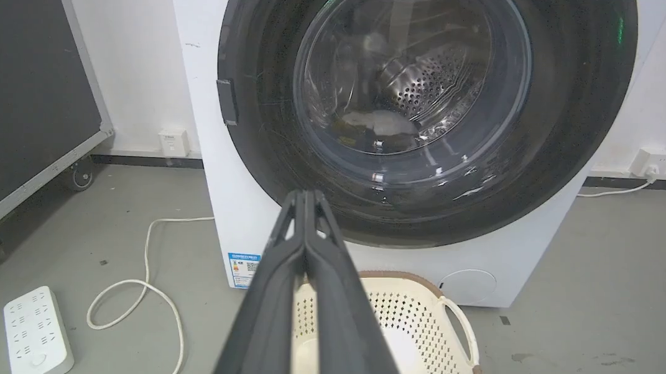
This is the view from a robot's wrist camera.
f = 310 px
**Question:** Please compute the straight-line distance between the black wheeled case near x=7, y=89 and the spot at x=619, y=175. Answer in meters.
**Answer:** Approximately 1.880m.

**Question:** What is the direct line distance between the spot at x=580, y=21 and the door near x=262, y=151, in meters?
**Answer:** Approximately 0.411m.

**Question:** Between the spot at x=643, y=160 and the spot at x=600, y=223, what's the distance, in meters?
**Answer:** Approximately 0.321m.

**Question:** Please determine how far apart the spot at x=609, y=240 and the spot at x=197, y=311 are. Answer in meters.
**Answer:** Approximately 1.132m.

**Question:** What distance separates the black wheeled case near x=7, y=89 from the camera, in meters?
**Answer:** Approximately 0.664m.

